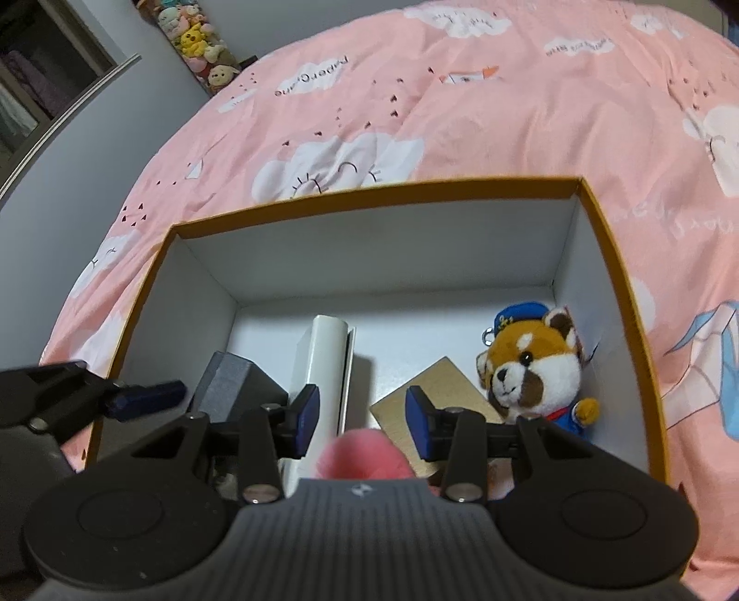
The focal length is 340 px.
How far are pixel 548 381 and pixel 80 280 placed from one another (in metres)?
0.682

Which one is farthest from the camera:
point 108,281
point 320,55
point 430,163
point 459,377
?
point 320,55

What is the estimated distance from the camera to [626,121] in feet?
0.714

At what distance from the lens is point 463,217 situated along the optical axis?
206 millimetres

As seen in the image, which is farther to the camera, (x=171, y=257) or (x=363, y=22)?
(x=363, y=22)

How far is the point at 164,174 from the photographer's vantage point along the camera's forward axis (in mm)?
640

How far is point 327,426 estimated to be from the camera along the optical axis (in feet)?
0.641

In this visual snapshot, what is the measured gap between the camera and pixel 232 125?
60.0cm

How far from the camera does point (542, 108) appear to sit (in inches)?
10.09

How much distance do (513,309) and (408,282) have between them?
0.093 m

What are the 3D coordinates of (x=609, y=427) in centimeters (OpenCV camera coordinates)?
(12.8, 6.1, 14.0)

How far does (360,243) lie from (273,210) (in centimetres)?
6.4

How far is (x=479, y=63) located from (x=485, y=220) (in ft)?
1.363

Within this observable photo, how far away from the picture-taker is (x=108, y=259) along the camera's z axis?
1.494 ft

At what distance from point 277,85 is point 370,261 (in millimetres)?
586

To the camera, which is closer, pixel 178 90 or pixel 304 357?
pixel 304 357

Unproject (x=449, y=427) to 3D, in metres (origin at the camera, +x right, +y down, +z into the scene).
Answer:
(0.026, 0.036, 0.101)

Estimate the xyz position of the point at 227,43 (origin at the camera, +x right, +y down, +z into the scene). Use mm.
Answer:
(-845, -1649, 1529)

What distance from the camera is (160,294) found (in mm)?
224

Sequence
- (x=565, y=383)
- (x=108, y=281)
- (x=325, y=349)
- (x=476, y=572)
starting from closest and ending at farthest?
(x=476, y=572)
(x=565, y=383)
(x=325, y=349)
(x=108, y=281)

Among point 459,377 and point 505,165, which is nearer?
point 459,377

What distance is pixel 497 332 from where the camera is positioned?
21.2 cm

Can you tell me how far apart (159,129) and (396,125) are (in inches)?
66.92
